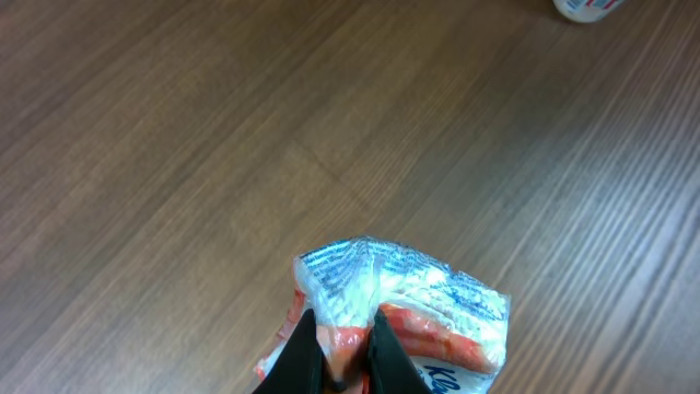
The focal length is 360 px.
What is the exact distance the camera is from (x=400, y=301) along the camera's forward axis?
0.317 ft

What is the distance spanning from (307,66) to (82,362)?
0.316m

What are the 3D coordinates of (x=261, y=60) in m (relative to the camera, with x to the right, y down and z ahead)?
(-0.081, -0.129, 0.338)

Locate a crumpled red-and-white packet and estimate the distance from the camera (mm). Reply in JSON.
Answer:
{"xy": [407, 312], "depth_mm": 96}

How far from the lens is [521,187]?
1.105ft

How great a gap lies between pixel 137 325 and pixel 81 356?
0.152 ft

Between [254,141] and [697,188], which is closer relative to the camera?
[254,141]

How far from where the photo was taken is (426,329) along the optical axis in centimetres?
9.7

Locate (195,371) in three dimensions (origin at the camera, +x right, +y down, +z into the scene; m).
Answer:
(-0.122, 0.142, 0.284)

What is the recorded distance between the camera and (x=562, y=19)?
14.83 inches

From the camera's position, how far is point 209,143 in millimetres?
319

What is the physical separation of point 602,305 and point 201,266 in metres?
0.360

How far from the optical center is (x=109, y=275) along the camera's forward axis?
29.2cm

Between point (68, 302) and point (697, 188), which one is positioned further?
point (697, 188)

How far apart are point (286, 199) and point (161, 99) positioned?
148 millimetres

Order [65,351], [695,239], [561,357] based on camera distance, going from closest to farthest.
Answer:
[65,351]
[561,357]
[695,239]

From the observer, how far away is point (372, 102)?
340 millimetres

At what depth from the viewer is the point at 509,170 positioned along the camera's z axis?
339 mm
